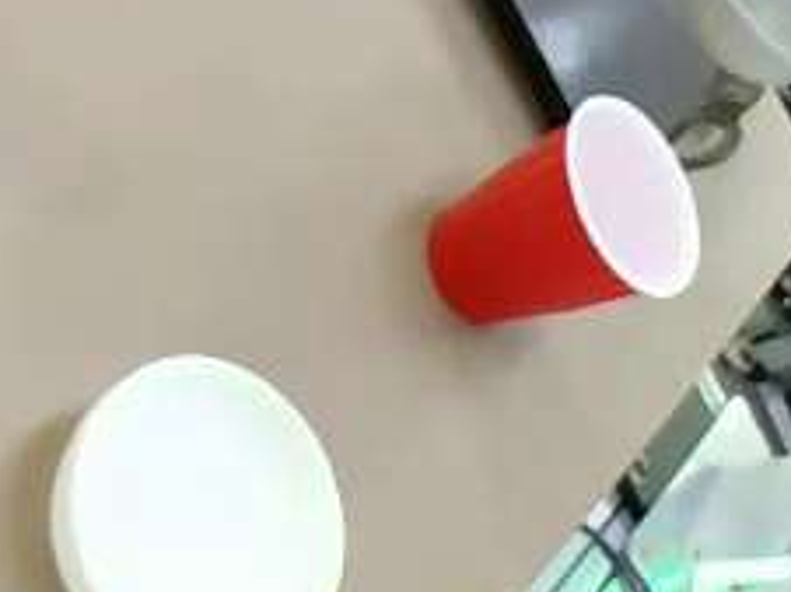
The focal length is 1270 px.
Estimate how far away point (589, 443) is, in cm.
67.5
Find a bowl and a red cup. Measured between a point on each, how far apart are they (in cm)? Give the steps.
Bowl: pixel (194, 502), depth ≈ 41.8 cm
Red cup: pixel (582, 222), depth ≈ 54.2 cm
Offset across the image ≈ 16.9 cm
Depth offset = 54.2 − 41.8 = 12.4 cm
Distance = √(offset across the image² + depth offset²) = √(16.9² + 12.4²) = 21.0 cm
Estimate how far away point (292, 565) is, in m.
0.437
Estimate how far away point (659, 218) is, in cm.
59.9
